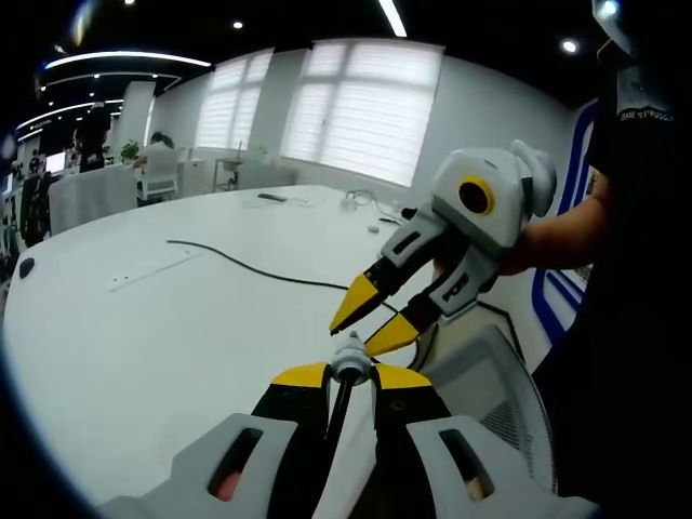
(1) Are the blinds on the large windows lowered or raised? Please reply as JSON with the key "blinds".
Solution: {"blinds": "lowered"}
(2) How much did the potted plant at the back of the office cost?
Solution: I can't tell what the plant cost from a photo.
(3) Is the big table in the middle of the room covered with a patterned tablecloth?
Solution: No, its white top is bare, with just a few items lying on it.
(4) Say the depth of the spot seen at <348, 355>.
Solution: 11 cm, roughly.
